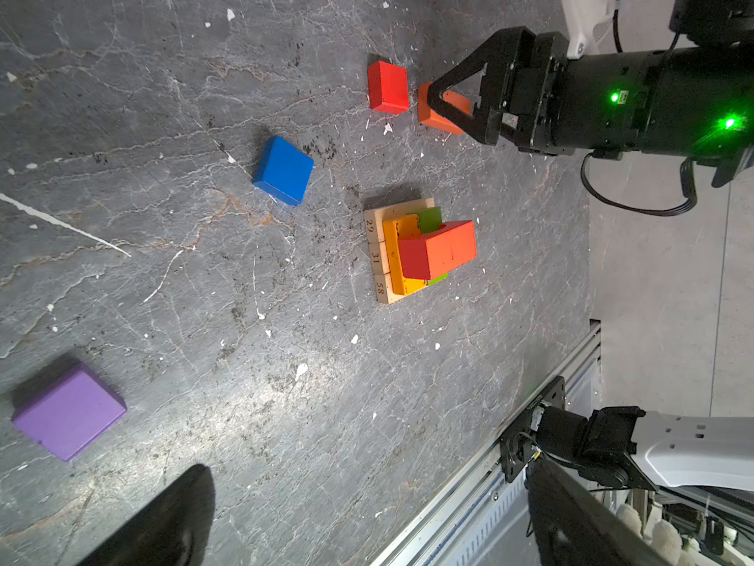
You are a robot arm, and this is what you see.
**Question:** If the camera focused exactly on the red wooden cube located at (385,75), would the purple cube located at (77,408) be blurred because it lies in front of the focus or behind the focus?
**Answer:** in front of the focus

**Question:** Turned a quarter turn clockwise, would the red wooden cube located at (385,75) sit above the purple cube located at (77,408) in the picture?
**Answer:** no

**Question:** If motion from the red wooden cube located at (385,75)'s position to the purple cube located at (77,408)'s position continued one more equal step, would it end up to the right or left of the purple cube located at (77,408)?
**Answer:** left

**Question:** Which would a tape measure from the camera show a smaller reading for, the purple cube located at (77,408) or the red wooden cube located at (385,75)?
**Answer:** the purple cube

